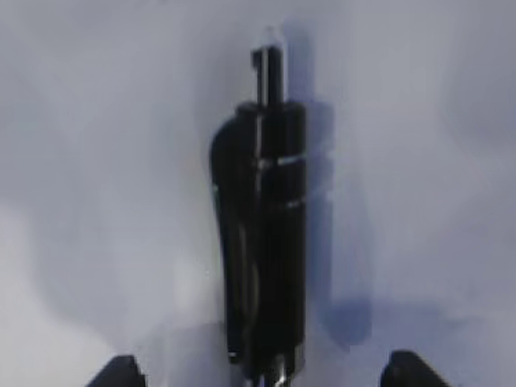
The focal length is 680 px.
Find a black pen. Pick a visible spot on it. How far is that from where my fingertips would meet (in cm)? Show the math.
Where the fingertips would meet: pixel (257, 373), depth ≈ 12.1 cm
Black pen: pixel (269, 340), depth ≈ 12.0 cm
Forward = object depth - fingertip depth = 12.0 - 12.1 = -0.1 cm
Right of the fingertips ≈ 0.2 cm
Down from the fingertips ≈ -0.6 cm
Distance = √(forward² + right² + down²) = √((-0.1)² + 0.2² + (-0.6)²) = 0.6 cm
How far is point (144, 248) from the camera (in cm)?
12.5
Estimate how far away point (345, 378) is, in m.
0.134
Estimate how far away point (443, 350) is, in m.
0.133
